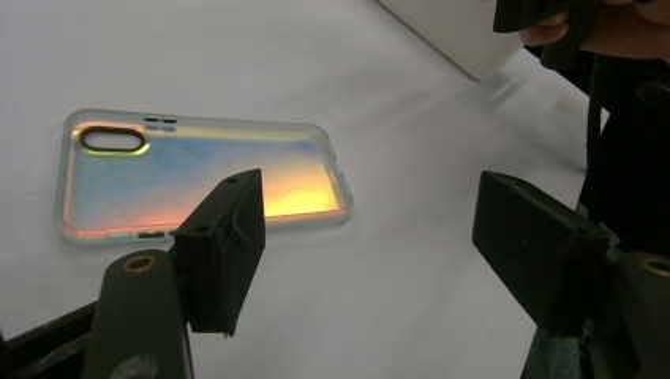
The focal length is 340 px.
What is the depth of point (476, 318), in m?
0.210
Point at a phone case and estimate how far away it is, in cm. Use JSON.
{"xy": [138, 177], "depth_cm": 17.9}
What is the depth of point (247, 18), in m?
0.302
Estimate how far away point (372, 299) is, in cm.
19.1
